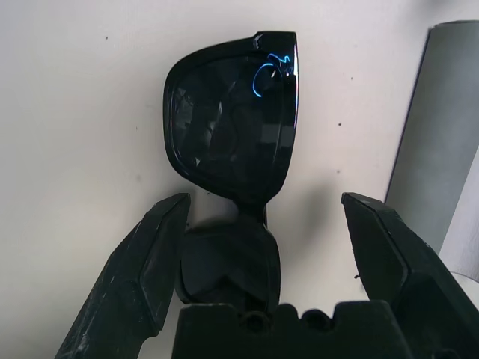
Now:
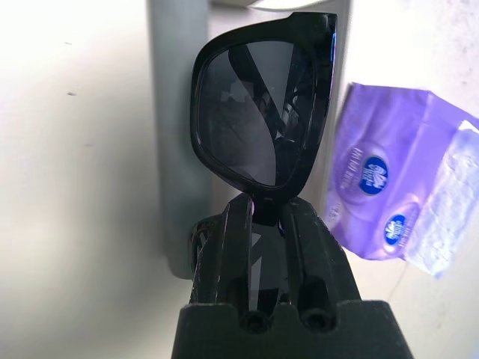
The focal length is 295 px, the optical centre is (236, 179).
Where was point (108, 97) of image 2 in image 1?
[364, 131]
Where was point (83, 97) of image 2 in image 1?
[346, 130]
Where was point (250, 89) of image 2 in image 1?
moved
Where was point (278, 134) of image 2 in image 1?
moved
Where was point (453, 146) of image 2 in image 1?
out of view
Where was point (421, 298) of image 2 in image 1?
out of view
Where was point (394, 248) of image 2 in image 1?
out of view
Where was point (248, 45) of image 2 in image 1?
moved
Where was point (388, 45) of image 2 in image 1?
out of view
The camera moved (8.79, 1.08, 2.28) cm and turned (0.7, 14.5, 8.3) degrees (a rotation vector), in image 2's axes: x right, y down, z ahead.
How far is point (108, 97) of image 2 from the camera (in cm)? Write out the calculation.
Match in image 1: (364, 131)
Lens distortion: small
With the camera's turn undone = (364, 131) rotated by (-0.7, -14.5, -8.3) degrees = (275, 126)
Parallax in x = 275 - 108 = 167 px
Pixels from centre = 275 - 236 = 39 px
Depth = (focal length * move right - pixels from centre * move ahead) / parallax = (295 * 8.79 - 39 * 2.28) / 167 = (2593.05 - 88.92) / 167 = 2504.13 / 167 = 15.0 cm
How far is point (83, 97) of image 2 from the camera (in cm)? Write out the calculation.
Match in image 1: (346, 130)
Lens distortion: small
With the camera's turn undone = (346, 130) rotated by (-0.7, -14.5, -8.3) degrees = (260, 127)
Parallax in x = 260 - 83 = 177 px
Pixels from centre = 260 - 236 = 24 px
Depth = (focal length * move right - pixels from centre * move ahead) / parallax = (295 * 8.79 - 24 * 2.28) / 177 = (2593.05 - 54.72) / 177 = 2538.33 / 177 = 14.3 cm
